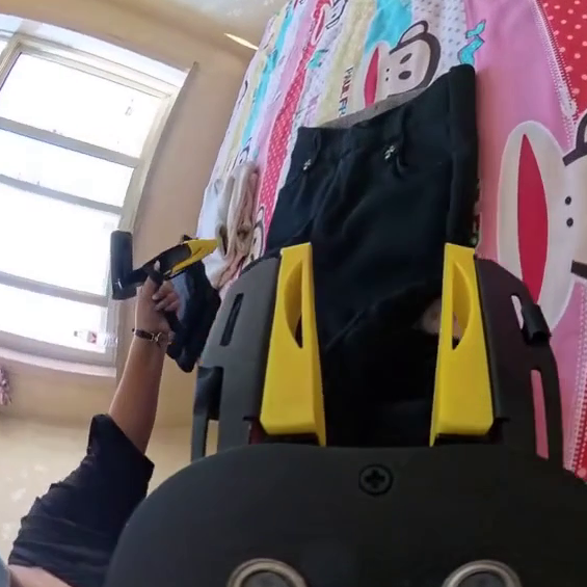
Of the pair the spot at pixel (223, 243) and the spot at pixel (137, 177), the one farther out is the spot at pixel (137, 177).
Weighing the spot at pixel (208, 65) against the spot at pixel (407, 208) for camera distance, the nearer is the spot at pixel (407, 208).
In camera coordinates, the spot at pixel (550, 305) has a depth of 7 in.
